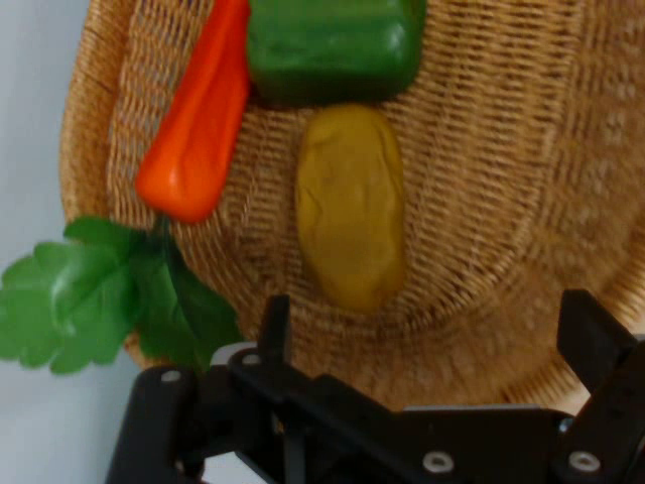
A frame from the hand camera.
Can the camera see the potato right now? Yes.
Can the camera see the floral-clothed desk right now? No.
